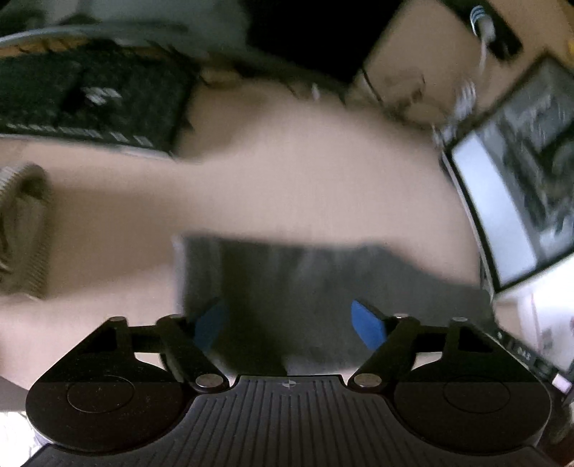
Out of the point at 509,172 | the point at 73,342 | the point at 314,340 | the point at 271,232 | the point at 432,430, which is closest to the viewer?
the point at 432,430

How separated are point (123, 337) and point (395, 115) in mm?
623

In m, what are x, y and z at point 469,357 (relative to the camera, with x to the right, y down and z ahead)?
(0.054, 0.036, 0.061)

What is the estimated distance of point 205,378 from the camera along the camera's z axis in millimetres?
62

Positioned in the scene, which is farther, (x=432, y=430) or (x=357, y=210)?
(x=357, y=210)

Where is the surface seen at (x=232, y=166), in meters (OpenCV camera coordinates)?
(-0.063, -0.078, 0.294)

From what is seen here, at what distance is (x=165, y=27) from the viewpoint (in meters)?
0.21

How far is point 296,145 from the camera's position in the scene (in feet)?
1.17

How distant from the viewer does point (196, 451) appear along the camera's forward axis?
3.7 centimetres

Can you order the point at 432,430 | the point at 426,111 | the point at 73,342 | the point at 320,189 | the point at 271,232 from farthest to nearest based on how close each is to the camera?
the point at 426,111
the point at 320,189
the point at 271,232
the point at 73,342
the point at 432,430

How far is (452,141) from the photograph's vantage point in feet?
1.74

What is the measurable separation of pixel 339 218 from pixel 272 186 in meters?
0.09

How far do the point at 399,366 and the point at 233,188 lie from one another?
24.9cm

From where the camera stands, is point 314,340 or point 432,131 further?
point 432,131

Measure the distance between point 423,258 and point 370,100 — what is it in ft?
1.12

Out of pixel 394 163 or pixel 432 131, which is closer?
pixel 394 163

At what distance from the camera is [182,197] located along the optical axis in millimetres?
250

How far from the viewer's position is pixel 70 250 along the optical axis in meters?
0.18

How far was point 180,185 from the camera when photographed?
0.26 m

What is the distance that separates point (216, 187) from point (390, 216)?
243 millimetres

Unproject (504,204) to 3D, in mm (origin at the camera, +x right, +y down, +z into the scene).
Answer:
(411, -60, 389)

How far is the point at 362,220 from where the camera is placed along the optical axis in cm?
34.0

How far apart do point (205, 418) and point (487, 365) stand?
0.246 ft
